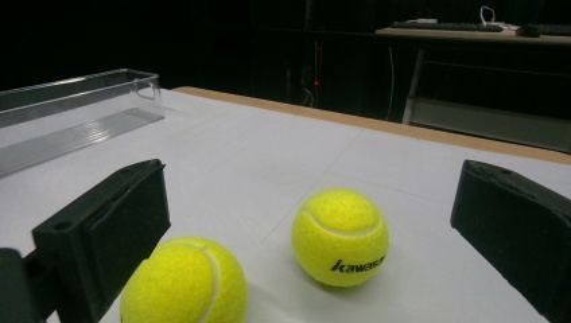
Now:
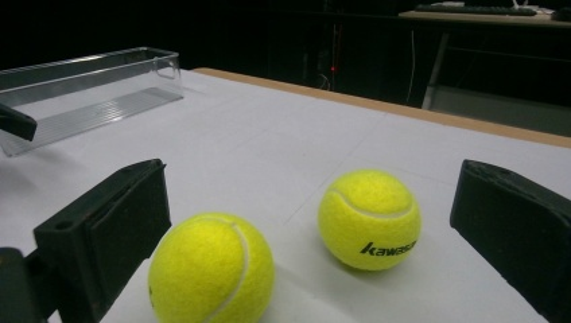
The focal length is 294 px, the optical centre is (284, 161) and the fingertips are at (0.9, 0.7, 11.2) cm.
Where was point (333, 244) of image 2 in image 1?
[305, 262]
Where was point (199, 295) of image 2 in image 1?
[169, 321]
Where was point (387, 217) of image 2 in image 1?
[354, 234]
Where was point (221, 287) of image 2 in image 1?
[191, 312]
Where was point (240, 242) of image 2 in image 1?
[210, 266]
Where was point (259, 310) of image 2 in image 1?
out of view
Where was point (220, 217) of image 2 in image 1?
[191, 241]
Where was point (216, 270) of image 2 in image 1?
[185, 295]
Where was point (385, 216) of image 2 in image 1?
[353, 233]
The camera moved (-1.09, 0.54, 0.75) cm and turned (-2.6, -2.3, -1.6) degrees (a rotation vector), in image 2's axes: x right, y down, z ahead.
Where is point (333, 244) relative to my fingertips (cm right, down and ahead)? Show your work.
Same point in image 1: (305, 262)
Lens distortion: small
Without the rotation = (305, 262) rotated by (2.6, 2.3, 1.6) degrees = (314, 248)
Shift in x = 314 - 333 = -19 px
Pixels from centre = 314 - 284 = 30 px
Depth = (focal length * move right - pixels from centre * move ahead) / shift = (294 * (-1.09) - 30 * 0.75) / (-19) = (-320.46 - 22.5) / (-19) = -342.96 / (-19) = 18.1 cm
Right of the camera = (x - centre x) * depth / focal length = (333 - 284) * 18.1 / 294 = 3.0 cm
Down from the camera = (y - centre y) * depth / focal length = (244 - 161) * 18.1 / 294 = 5.1 cm
From the fingertips = (right, down, depth) - fingertips = (3.0, 5.1, 18.1) - (0.9, 0.7, 11.2) = (2.1, 4.4, 6.9) cm
Between the fingers? no
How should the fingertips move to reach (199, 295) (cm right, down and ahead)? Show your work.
Same point in image 1: (169, 321)
Lens distortion: small
Without the rotation = (169, 321) rotated by (2.6, 2.3, 1.6) degrees = (181, 299)
Shift in x = 181 - 199 = -18 px
Pixels from centre = 181 - 284 = -103 px
Depth = (focal length * move right - pixels from centre * move ahead) / shift = (294 * (-1.09) - (-103) * 0.75) / (-18) = (-320.46 - (-77.25)) / (-18) = -243.21 / (-18) = 13.5 cm
Right of the camera = (x - centre x) * depth / focal length = (199 - 284) * 13.5 / 294 = -3.9 cm
Down from the camera = (y - centre y) * depth / focal length = (295 - 161) * 13.5 / 294 = 6.2 cm
From the fingertips = (right, down, depth) - fingertips = (-3.9, 6.2, 13.5) - (0.9, 0.7, 11.2) = (-4.8, 5.5, 2.3) cm
Between the fingers? no
